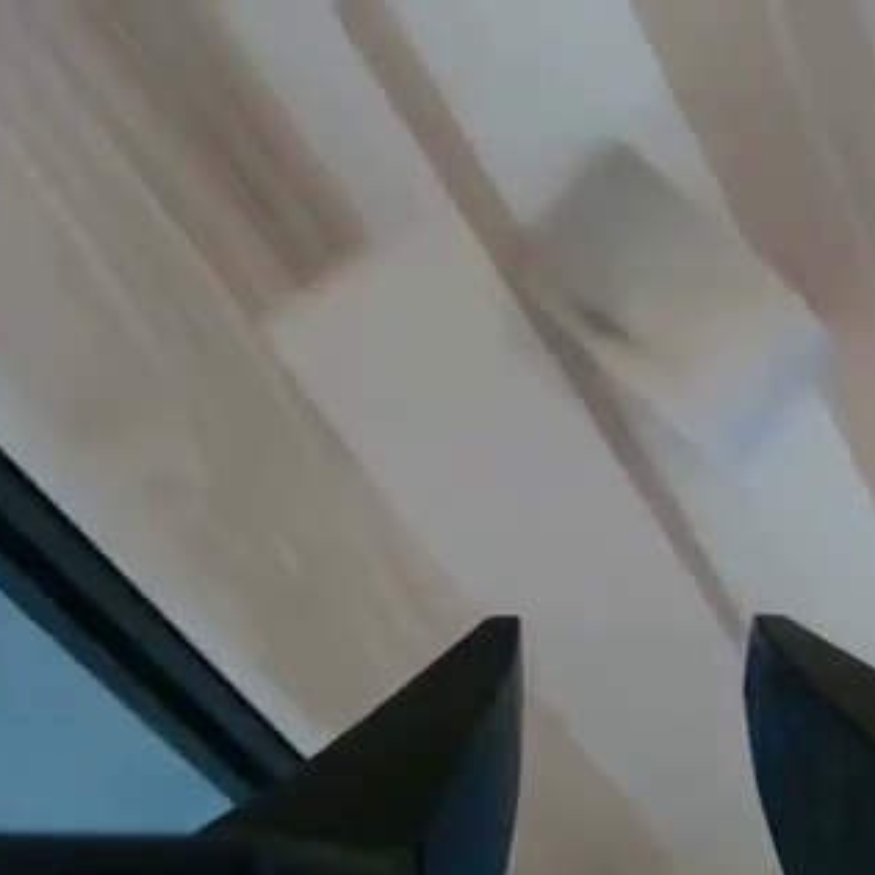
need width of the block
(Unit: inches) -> 1.4
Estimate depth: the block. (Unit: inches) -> 6.9
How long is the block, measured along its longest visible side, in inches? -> 2.5
